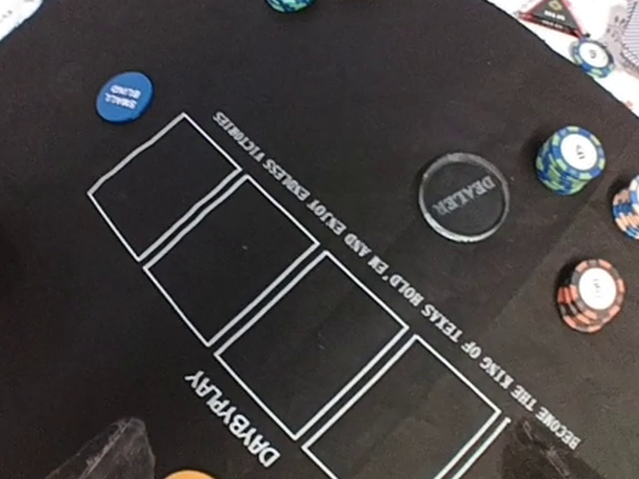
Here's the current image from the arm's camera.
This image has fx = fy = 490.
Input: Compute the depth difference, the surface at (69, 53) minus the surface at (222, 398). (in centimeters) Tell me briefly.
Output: Roughly 10.4 centimetres farther from the camera.
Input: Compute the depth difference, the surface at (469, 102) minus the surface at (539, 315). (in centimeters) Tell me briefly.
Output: Roughly 5.5 centimetres farther from the camera.
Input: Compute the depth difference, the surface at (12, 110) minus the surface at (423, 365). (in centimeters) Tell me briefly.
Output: Roughly 8.8 centimetres farther from the camera.
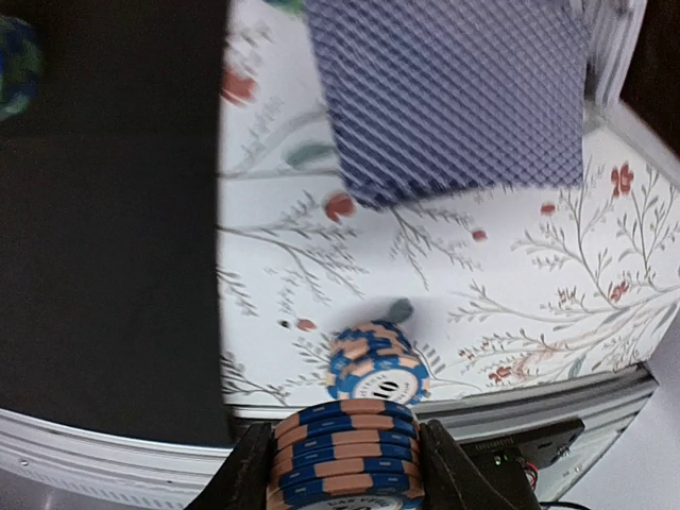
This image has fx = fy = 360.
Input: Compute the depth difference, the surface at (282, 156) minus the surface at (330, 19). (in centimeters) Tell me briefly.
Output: Roughly 4.0 centimetres farther from the camera.
